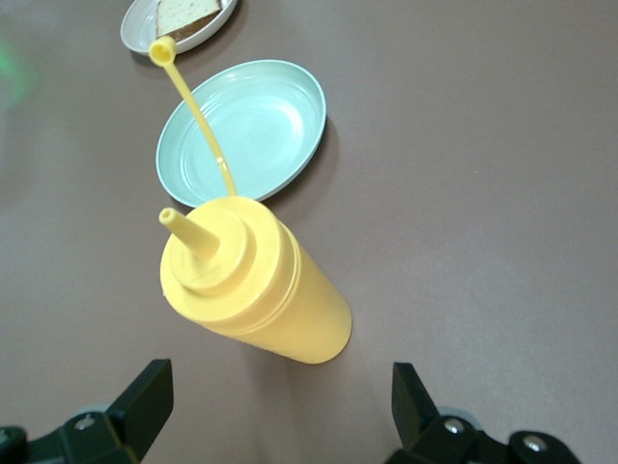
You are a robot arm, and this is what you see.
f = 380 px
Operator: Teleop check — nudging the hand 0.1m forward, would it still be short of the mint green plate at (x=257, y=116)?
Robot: yep
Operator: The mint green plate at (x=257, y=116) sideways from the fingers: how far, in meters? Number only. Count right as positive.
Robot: -0.048
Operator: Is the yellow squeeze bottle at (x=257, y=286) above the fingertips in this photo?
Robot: yep
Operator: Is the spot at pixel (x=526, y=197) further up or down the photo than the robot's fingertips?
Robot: up
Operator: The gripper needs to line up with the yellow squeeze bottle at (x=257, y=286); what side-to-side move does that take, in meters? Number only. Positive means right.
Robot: -0.012
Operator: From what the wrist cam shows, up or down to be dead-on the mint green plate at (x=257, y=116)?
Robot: up
